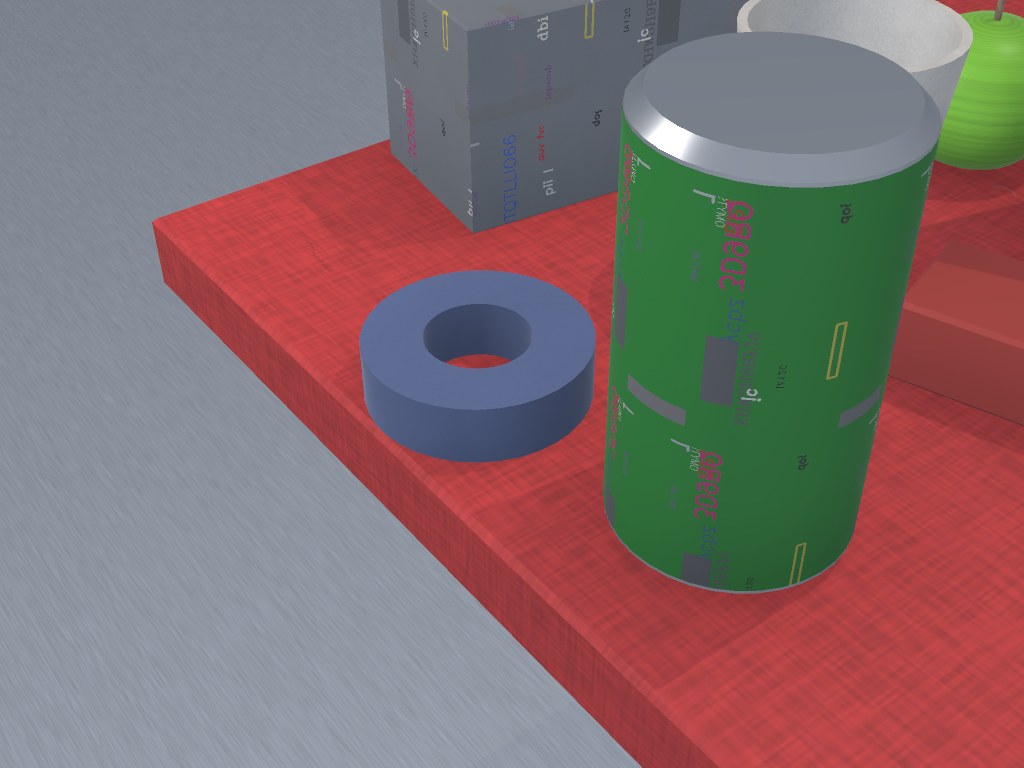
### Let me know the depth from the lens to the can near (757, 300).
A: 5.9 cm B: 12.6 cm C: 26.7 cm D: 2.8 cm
C

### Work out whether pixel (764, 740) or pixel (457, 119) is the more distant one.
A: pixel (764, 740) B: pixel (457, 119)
B

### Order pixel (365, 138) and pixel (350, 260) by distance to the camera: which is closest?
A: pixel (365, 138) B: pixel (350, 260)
B

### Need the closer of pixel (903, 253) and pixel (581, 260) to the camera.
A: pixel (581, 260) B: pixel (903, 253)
B

